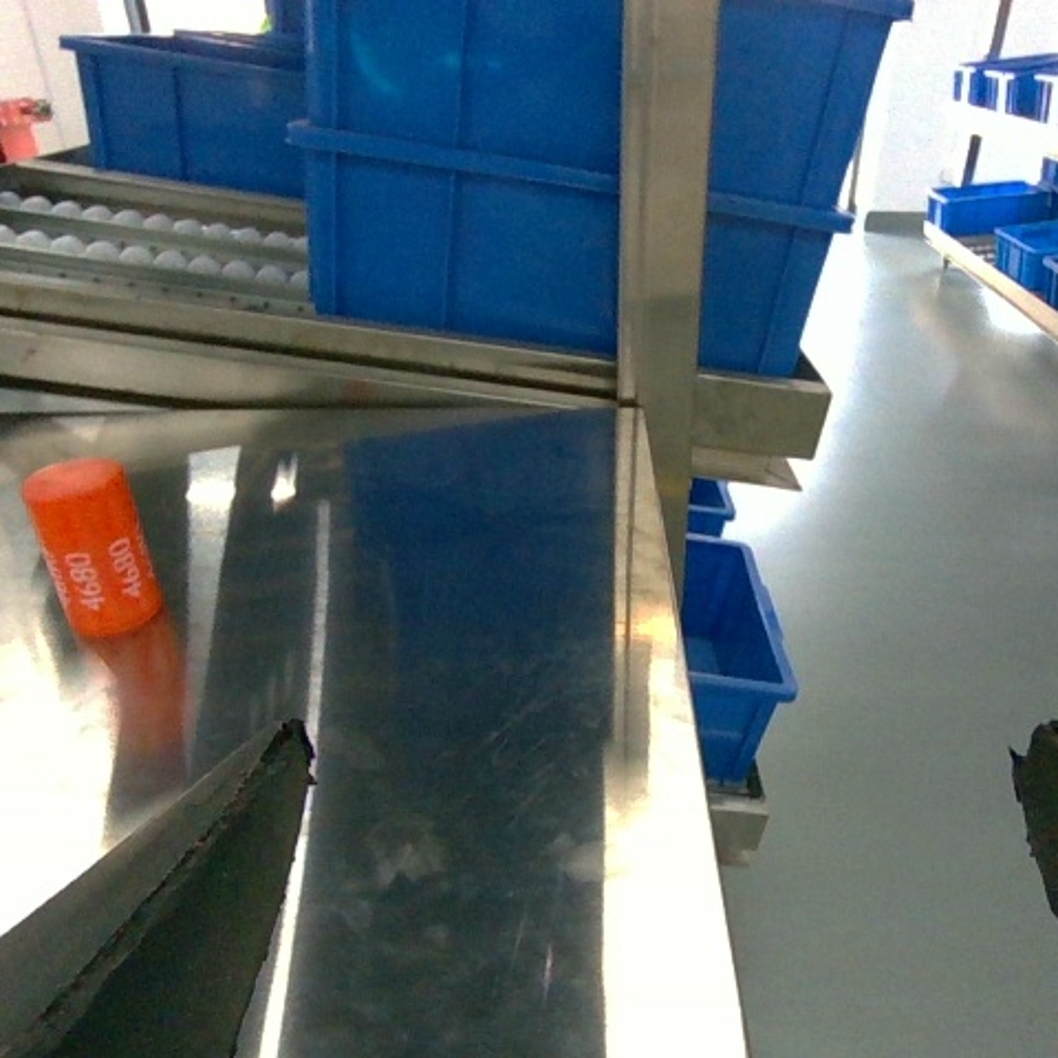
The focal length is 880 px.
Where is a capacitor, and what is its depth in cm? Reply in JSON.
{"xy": [91, 549], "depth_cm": 43.8}
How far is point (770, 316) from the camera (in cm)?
79.0
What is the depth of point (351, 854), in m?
0.340
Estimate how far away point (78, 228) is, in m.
1.040
